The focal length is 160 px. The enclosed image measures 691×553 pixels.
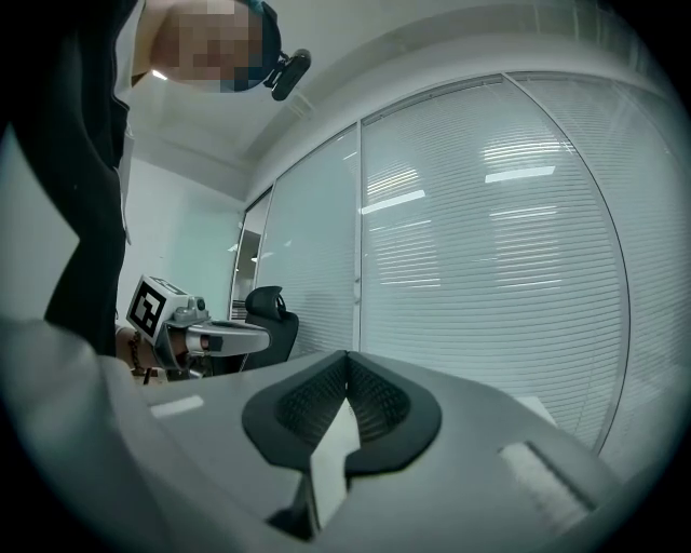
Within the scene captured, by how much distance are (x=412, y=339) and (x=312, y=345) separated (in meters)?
0.548

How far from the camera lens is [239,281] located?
6.790ft

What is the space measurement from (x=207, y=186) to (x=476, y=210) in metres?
2.933

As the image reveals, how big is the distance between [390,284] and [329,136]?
4.398 feet

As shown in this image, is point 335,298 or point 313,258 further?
point 313,258

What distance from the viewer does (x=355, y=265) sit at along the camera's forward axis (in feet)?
2.512

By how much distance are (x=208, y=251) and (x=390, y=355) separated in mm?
2398

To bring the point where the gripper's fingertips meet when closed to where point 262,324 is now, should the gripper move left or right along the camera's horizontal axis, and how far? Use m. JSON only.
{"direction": "left", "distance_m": 0.458}

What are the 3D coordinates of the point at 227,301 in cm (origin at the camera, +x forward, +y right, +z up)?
(191.2, -165.6, -40.5)

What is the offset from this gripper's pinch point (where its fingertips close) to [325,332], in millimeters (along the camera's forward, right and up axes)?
(708, -115, -258)

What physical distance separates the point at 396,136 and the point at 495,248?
0.828m

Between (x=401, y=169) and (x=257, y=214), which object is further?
(x=257, y=214)

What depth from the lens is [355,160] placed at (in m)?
0.933

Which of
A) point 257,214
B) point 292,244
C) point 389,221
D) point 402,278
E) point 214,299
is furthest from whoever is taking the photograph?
point 257,214

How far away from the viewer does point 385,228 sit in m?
0.723

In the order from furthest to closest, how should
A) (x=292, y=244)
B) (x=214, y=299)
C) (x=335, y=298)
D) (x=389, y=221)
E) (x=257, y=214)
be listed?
(x=257, y=214) > (x=214, y=299) > (x=292, y=244) > (x=335, y=298) > (x=389, y=221)

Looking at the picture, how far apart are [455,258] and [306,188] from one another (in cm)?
116.7

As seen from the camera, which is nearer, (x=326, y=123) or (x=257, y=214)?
(x=326, y=123)

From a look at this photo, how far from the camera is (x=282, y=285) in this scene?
1.130 meters

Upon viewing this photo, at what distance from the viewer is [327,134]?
47.14 inches

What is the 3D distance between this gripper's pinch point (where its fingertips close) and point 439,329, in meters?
0.543

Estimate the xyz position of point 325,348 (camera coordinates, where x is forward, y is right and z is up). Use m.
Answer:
(0.789, -0.120, -0.390)

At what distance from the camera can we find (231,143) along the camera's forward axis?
1906 millimetres

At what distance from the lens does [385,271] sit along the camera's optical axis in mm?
684

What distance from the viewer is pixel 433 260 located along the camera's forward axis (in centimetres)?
57.6

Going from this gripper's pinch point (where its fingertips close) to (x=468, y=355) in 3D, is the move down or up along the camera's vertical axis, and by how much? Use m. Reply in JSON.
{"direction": "down", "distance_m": 0.225}

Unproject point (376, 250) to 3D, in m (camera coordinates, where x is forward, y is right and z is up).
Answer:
(0.731, 0.123, 0.100)
